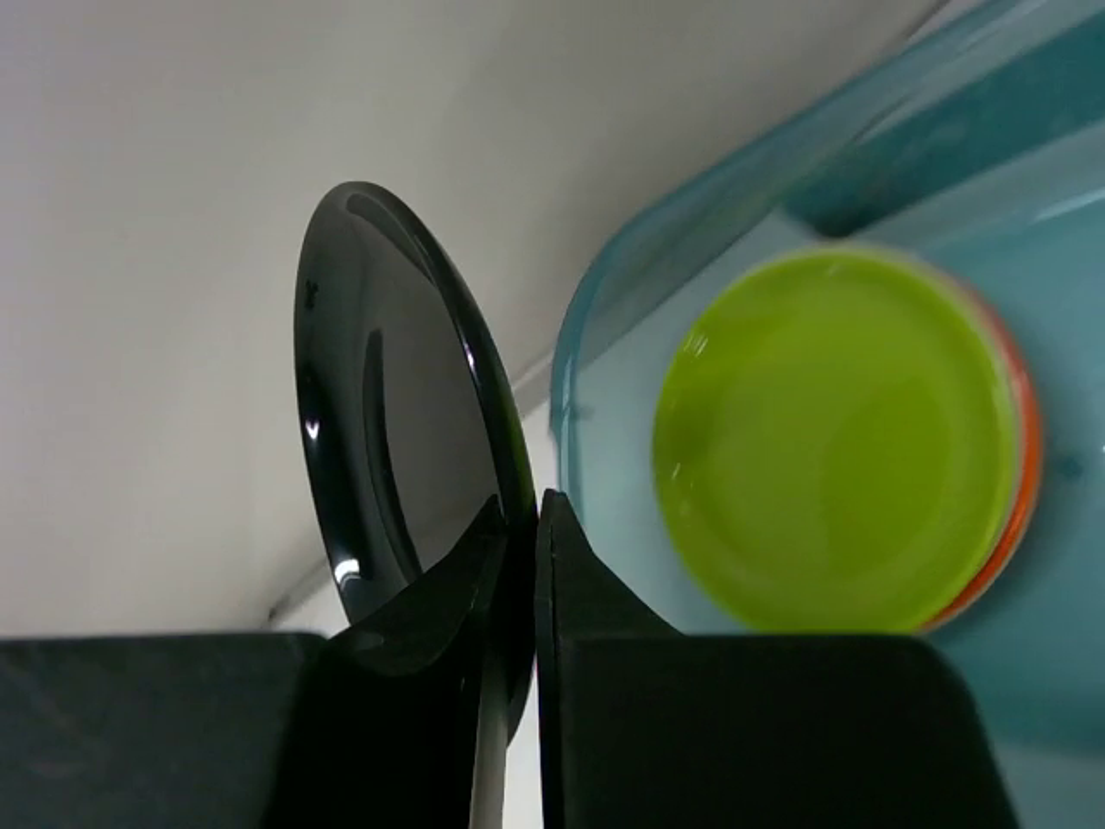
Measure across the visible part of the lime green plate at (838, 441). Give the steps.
Real size ≈ 14.4 cm
Edge pixels: (651, 438), (1041, 438)
Size in pixels = 1041 − 651 = 390 px
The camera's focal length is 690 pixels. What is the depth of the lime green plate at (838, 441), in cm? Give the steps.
Distance = focal length × real size / size in pixels = 690 × 14.4 / 390 = 25.5 cm
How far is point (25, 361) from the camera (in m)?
0.35
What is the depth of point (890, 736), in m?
0.03
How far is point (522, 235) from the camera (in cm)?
35.5
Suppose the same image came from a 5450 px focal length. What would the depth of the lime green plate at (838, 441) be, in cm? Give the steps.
Distance = focal length × real size / size in pixels = 5450 × 14.4 / 390 = 201.2 cm
